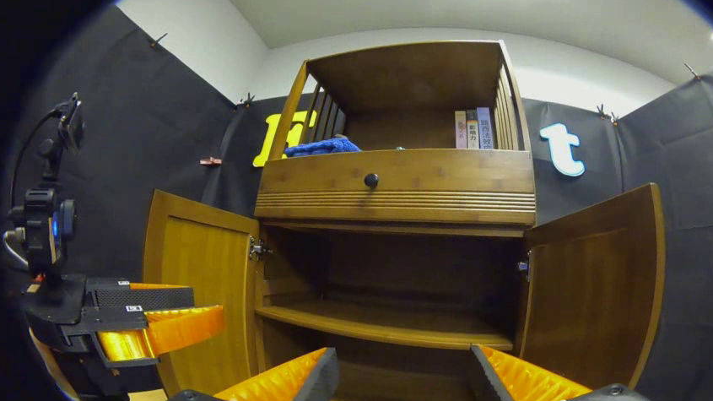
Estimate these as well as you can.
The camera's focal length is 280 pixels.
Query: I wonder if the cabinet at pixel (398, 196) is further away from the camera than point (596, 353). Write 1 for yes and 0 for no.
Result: 1
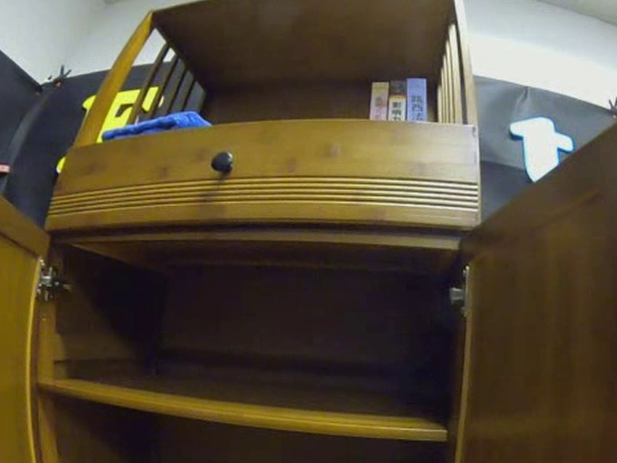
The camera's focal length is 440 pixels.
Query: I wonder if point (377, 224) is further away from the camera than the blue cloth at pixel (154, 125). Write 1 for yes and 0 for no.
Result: 0
